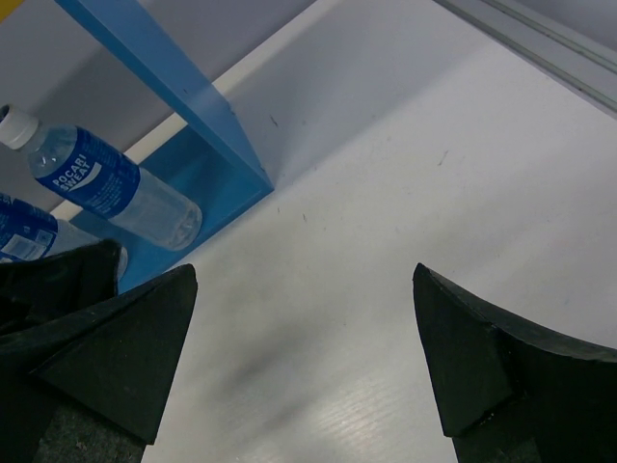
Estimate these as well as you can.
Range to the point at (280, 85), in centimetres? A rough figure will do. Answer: 51 centimetres
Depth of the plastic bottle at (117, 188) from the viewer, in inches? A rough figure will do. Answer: 14 inches
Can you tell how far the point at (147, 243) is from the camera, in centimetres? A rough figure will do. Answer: 48 centimetres
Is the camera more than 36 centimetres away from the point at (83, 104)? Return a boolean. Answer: true
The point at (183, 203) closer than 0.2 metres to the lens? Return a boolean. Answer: false
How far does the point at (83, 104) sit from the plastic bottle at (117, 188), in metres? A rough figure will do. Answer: 0.27 metres
